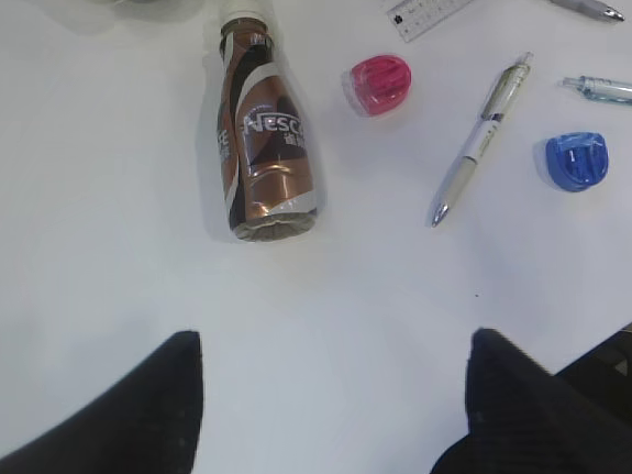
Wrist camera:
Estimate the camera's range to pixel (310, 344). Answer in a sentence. The distance between the camera and pixel (310, 344) comes out to 36.8 cm.
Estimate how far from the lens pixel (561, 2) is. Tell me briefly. Pixel (561, 2) sits 40.4 cm from the camera.
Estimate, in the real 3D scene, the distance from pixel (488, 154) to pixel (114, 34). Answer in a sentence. A string stretched from pixel (488, 154) to pixel (114, 34) would measure 29.3 cm.
